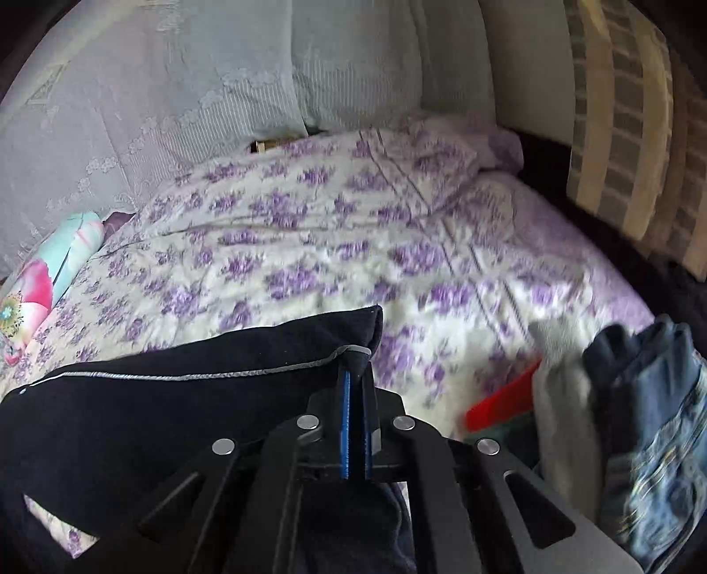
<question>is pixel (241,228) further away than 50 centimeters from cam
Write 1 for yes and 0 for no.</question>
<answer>0</answer>
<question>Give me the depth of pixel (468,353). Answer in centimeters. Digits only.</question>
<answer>21</answer>
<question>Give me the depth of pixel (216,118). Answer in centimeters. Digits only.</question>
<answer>38</answer>
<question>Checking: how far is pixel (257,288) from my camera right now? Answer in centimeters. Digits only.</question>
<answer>30</answer>
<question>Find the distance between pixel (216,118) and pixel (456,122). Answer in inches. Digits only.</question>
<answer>18</answer>
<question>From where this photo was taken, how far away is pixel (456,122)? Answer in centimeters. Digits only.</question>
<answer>41</answer>
